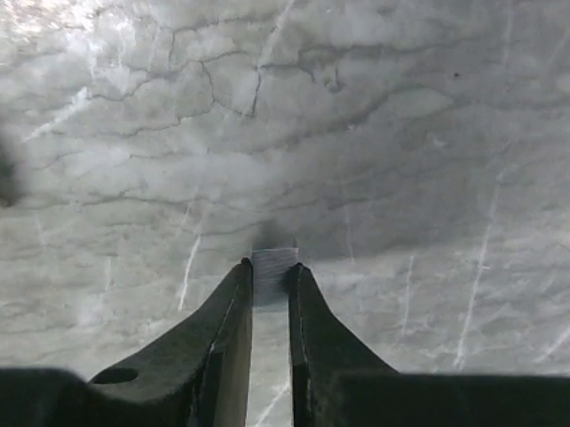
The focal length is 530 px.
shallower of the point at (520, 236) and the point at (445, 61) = The point at (445, 61)
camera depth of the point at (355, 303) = 0.17 m
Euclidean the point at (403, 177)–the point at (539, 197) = 0.04 m
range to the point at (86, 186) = 0.14 m
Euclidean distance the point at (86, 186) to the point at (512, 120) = 0.11 m
